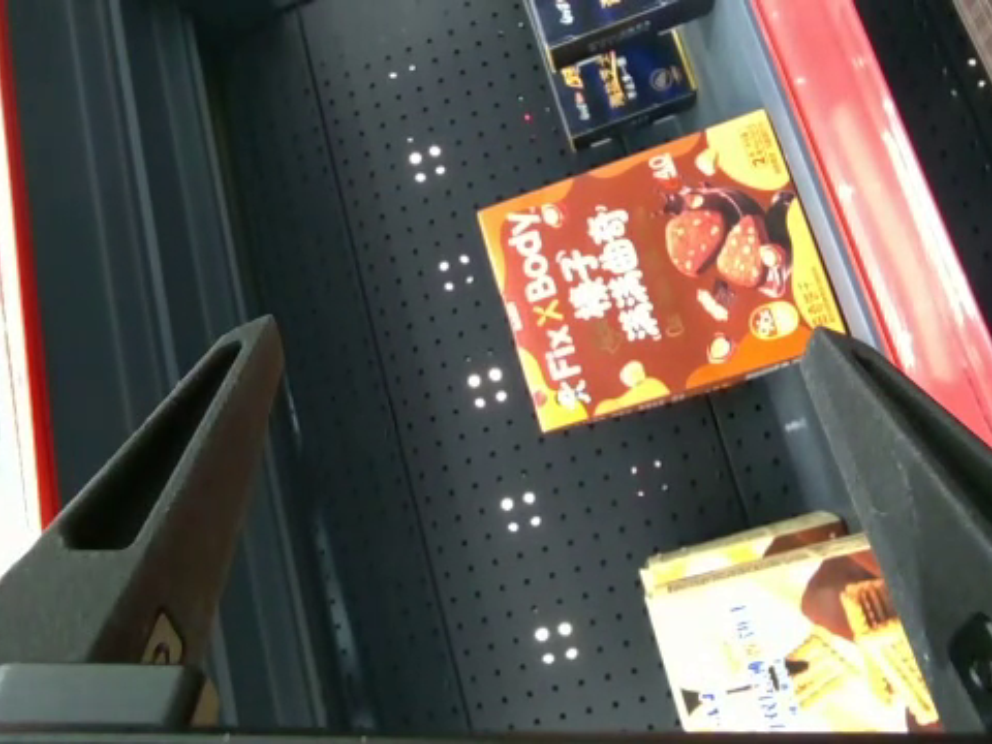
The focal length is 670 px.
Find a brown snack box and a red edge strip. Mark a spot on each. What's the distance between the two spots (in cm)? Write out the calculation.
Brown snack box: pixel (668, 296), depth ≈ 37.0 cm
Red edge strip: pixel (924, 306), depth ≈ 30.3 cm
Gap across the image ≈ 10.1 cm
Depth gap = 37.0 - 30.3 = 6.7 cm
Straight-line distance = √(gap across the image² + depth gap²) = √(10.1² + 6.7²) = 12.1 cm
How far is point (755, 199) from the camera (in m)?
0.364
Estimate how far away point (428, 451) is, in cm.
62.0
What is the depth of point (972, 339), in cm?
29.4
